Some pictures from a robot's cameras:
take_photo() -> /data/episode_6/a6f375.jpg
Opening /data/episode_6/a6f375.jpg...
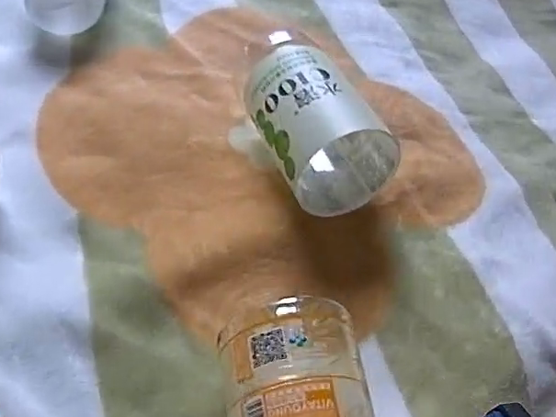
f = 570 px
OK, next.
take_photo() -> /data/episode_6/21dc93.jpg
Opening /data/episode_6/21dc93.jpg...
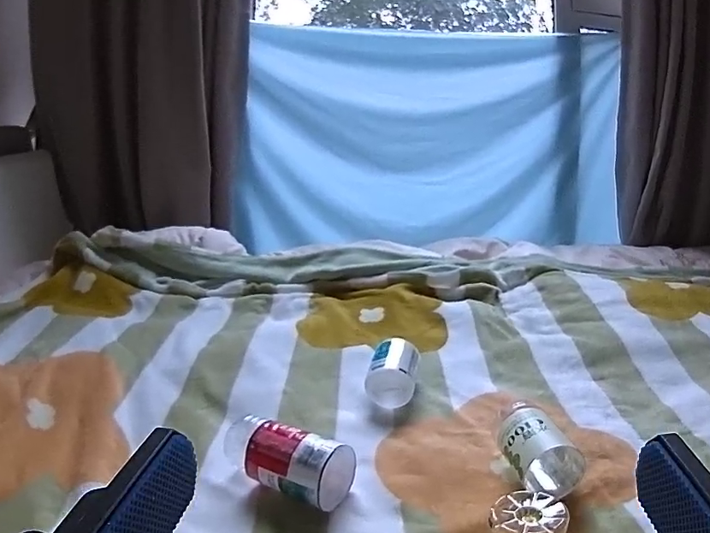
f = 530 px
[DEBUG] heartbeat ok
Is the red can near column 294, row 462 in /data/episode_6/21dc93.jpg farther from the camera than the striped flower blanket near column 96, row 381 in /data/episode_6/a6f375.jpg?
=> yes
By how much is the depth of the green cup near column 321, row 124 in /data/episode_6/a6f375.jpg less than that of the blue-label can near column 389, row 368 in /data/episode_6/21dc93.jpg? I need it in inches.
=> 13.7 in
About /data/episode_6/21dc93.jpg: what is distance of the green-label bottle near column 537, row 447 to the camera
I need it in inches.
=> 18.4 in
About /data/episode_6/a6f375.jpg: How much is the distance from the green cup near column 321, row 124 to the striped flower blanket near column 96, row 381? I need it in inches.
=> 6.7 in
